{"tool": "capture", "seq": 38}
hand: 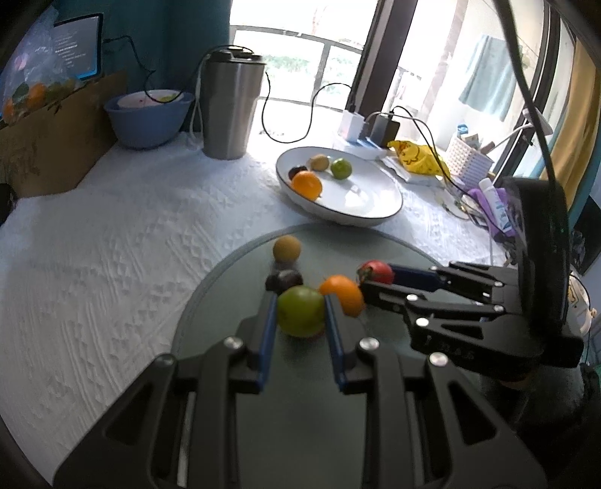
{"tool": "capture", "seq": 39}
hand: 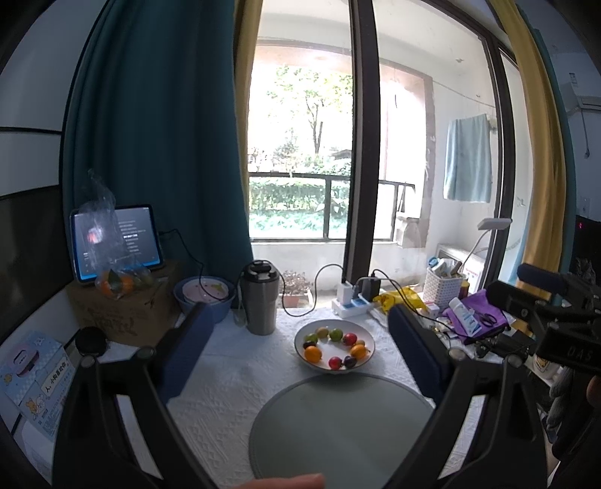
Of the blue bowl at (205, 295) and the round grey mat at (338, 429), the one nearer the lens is the round grey mat.
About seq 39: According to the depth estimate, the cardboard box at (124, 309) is 14.0 in from the camera.
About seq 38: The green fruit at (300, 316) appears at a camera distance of 4.5 in.
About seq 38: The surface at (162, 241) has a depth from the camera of 7.5 in.
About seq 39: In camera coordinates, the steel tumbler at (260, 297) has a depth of 19.2 in.
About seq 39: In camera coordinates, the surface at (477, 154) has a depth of 48.8 in.
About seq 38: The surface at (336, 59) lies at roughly 55.9 in from the camera.
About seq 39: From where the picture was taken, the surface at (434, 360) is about 2.8 in away.
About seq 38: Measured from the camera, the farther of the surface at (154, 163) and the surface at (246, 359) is the surface at (154, 163).
